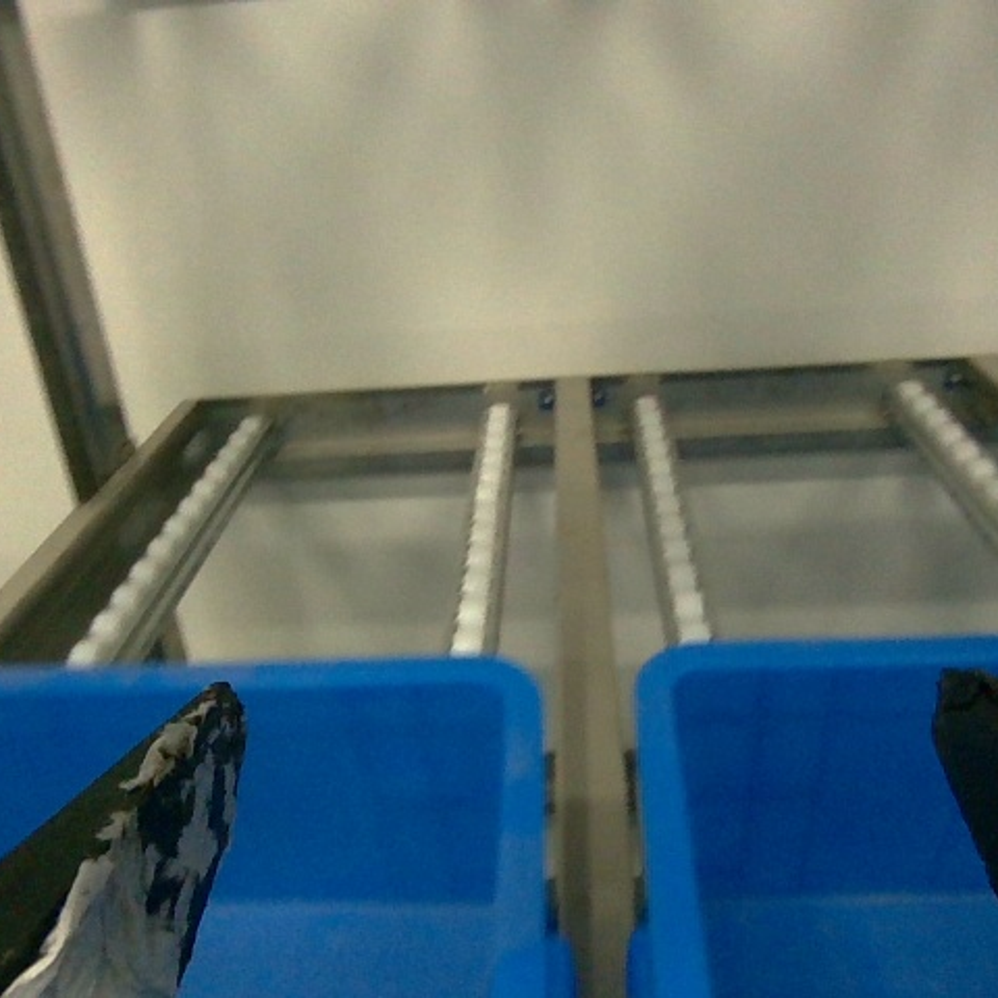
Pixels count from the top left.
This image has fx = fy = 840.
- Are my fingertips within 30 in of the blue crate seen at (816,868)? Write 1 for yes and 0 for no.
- 1
